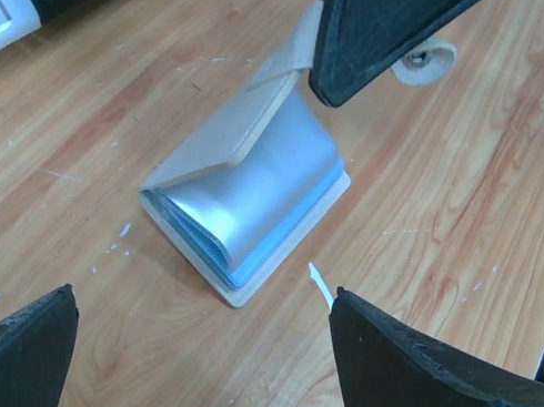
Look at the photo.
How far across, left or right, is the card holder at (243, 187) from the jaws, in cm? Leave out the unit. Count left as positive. -1.6
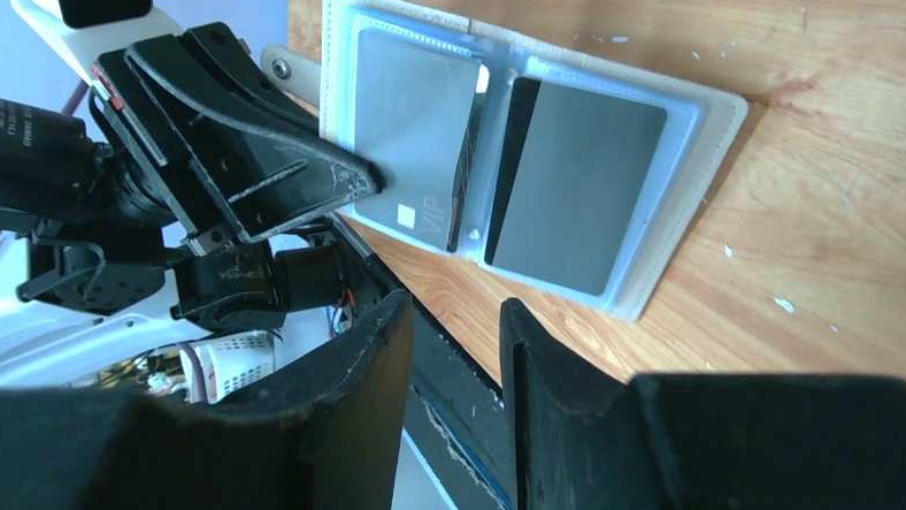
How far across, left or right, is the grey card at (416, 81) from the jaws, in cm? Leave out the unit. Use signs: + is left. +1.6
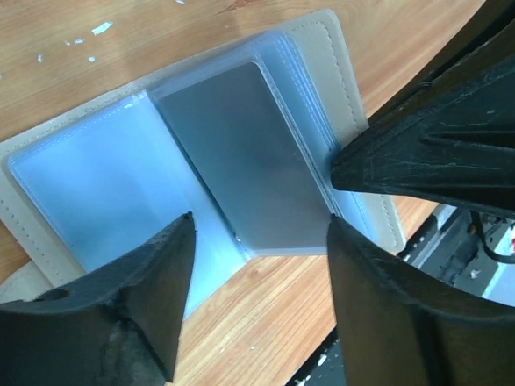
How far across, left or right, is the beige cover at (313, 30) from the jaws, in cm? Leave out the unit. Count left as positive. -1.7
